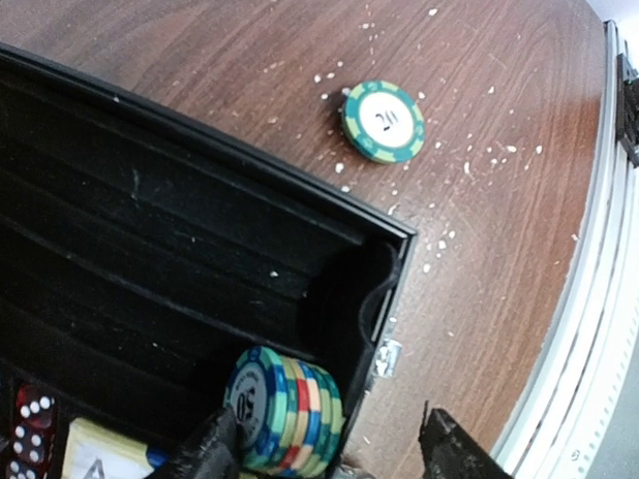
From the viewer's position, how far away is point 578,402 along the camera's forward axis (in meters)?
0.188

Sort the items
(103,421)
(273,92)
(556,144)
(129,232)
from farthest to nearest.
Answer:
(556,144), (273,92), (129,232), (103,421)

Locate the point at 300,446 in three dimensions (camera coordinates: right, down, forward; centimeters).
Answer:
(-0.6, 5.7, 8.4)

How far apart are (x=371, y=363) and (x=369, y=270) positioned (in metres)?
0.032

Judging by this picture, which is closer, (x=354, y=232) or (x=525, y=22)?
(x=354, y=232)

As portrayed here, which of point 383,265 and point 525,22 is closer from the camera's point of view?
point 383,265

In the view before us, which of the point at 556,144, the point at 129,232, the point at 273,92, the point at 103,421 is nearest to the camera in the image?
the point at 103,421

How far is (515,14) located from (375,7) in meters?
0.157

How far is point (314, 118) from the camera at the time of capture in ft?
0.486

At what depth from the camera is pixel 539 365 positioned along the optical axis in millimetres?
177

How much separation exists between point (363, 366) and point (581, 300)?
20.2 cm

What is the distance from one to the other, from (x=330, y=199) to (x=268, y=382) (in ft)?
0.194

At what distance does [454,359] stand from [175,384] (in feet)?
0.418

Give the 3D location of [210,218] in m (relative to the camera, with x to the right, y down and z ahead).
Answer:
(-0.039, -0.008, 0.120)

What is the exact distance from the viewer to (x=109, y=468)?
0.263 ft

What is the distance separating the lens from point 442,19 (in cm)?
18.9

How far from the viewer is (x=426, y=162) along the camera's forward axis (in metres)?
0.165

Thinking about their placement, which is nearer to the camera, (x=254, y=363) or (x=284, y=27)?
(x=254, y=363)

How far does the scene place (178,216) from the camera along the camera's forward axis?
117 mm

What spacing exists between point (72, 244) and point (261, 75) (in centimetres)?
10.5

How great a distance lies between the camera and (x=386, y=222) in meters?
0.113

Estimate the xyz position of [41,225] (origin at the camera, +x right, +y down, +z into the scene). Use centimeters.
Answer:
(-10.2, -0.6, 10.0)

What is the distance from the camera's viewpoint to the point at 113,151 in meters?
0.109
